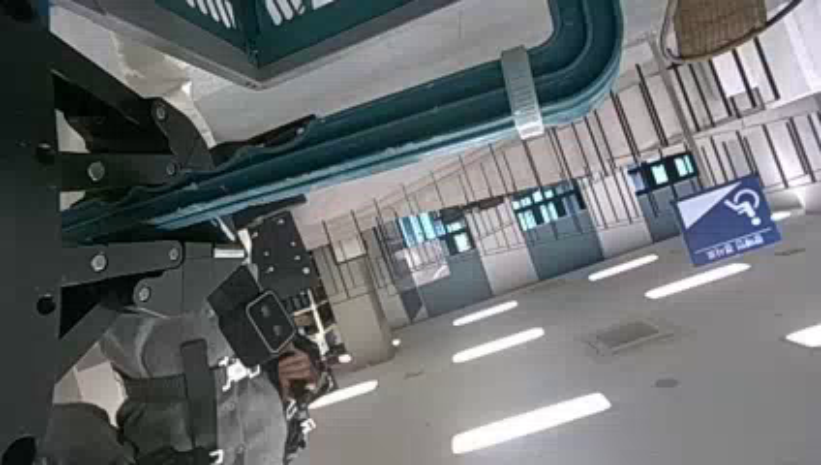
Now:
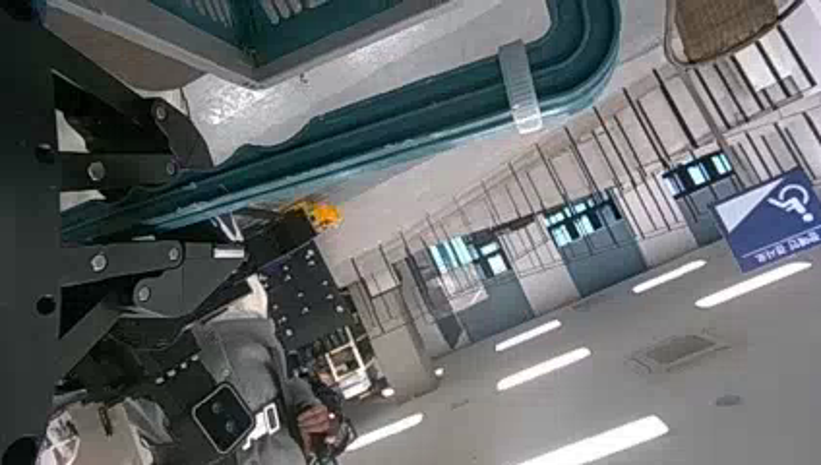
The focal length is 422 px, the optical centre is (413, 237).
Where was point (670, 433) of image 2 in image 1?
[613, 408]
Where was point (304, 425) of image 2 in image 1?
[285, 370]
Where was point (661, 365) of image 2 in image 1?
[609, 348]
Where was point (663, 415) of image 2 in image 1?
[606, 393]
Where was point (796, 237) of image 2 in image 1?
[744, 238]
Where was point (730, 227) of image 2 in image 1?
[688, 223]
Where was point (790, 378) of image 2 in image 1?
[721, 365]
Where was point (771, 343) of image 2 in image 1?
[708, 334]
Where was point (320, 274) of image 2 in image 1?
[289, 235]
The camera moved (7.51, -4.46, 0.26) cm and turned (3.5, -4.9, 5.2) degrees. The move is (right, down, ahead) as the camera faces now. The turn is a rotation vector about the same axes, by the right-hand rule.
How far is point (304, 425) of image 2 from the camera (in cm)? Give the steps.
Match in image 1: (285, 370)
Lens distortion: small
Corrected for the turn = (285, 370) rotated by (-3.5, 4.9, -5.2) degrees = (335, 405)
Disparity in x = 335 - 304 = 31 px
Pixels from centre = 335 - 413 = -78 px
Depth = (focal length * move right - pixels from centre * move ahead) / disparity = (422 * 7.51 - (-78) * 0.26) / 31 = (3169.22 - (-20.28)) / 31 = 3189.5 / 31 = 102.9 cm
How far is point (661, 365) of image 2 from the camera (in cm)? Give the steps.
Match in image 1: (609, 348)
Lens distortion: small
Corrected for the turn = (609, 348) rotated by (-3.5, 4.9, -5.2) degrees = (670, 361)
Disparity in x = 670 - 661 = 9 px, too small to triangulate
Depth: about 402.4 cm
